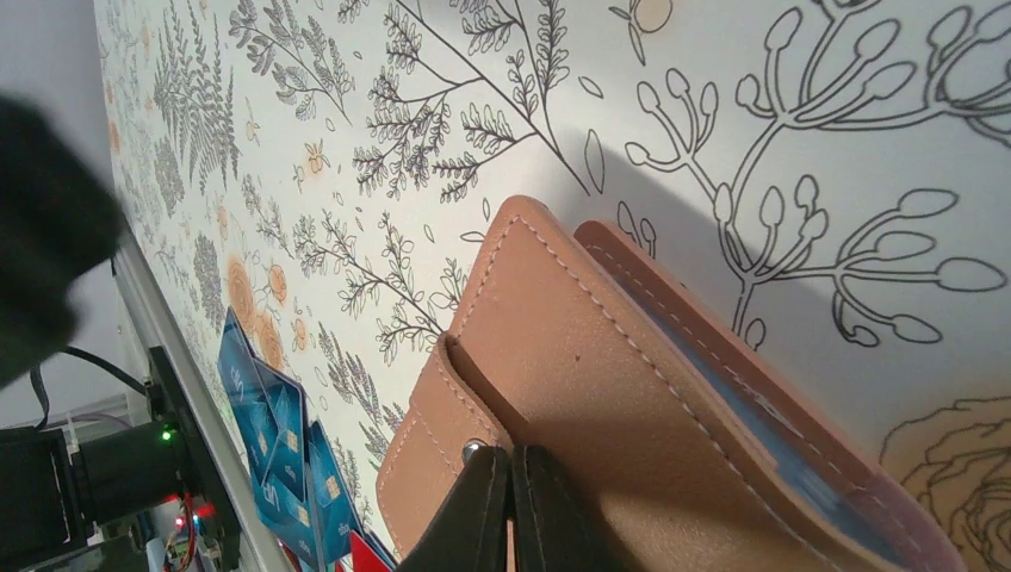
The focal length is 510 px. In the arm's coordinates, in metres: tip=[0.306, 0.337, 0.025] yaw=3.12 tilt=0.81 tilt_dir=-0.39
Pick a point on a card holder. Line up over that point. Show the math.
Card holder: pixel (556, 366)
Going straight down, the gripper lands at: (580, 439)
Gap right in the image ≈ 0.009 m, after correcting for the viewing angle (in raw pixels, the point is left of the landing spot)
Gap up in the image ≈ 0.022 m
Image right, in the arm's axes = (cos(yaw), sin(yaw)) = (cos(3.12), sin(3.12)) = (-1.000, 0.022)
Image up, in the arm's axes = (-sin(yaw), cos(yaw)) = (-0.022, -1.000)
Move = gap right * image right + gap up * image up = 0.009 * (-1.000, 0.022) + 0.022 * (-0.022, -1.000) = (-0.009, -0.022) m
New position = tip + move = (0.306, 0.337) + (-0.009, -0.022) = (0.297, 0.315) m
Length of the move = sqrt((-0.009)^2 + (-0.022)^2) = 0.024 m
Lined up already (within 0.02 m)? 0.024 >= 0.02, so no
